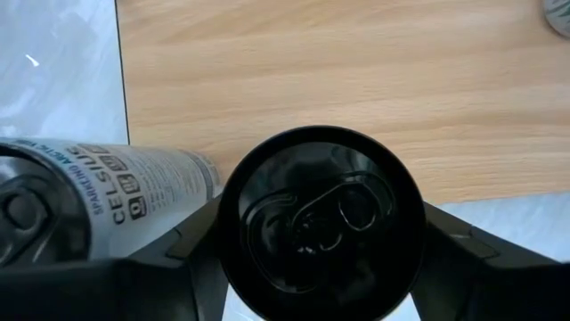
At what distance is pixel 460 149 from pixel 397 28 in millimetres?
104

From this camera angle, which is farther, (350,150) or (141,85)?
(141,85)

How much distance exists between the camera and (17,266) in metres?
0.08

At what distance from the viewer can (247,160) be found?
0.250 feet

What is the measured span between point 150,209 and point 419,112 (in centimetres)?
20.1

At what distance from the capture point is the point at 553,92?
0.728ft

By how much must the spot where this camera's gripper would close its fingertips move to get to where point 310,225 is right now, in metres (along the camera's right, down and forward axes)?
(-0.004, -0.003, -0.036)

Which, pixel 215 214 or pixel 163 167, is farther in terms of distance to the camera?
pixel 163 167

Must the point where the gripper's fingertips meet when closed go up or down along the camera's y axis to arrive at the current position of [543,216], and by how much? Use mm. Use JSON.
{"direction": "down", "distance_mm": 31}

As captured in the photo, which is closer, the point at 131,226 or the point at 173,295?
the point at 173,295

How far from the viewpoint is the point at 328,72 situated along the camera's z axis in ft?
0.73

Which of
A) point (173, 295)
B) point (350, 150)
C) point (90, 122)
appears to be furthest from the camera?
point (90, 122)

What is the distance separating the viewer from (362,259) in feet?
0.24

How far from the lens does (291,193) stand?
0.07 m

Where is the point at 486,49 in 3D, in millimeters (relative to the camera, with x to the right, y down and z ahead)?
(157, -87, 223)

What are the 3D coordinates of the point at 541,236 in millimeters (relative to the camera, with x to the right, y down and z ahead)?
(238, 69, 266)

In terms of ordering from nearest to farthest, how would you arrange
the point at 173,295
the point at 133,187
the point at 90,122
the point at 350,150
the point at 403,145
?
the point at 173,295 < the point at 350,150 < the point at 133,187 < the point at 403,145 < the point at 90,122

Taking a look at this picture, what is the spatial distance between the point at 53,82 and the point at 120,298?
32.5 cm

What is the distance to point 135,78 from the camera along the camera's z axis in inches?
8.89

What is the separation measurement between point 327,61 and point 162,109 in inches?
5.19

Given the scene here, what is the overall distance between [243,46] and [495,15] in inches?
7.73

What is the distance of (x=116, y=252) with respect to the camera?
0.09m

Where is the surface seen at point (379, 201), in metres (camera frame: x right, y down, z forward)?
(0.024, 0.010, 0.073)

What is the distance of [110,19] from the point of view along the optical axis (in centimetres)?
27.6

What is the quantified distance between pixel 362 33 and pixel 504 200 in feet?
0.66

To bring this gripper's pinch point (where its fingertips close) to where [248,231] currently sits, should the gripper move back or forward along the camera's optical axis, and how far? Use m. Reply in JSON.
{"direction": "back", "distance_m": 0.032}

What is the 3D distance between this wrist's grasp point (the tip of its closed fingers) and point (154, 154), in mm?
77
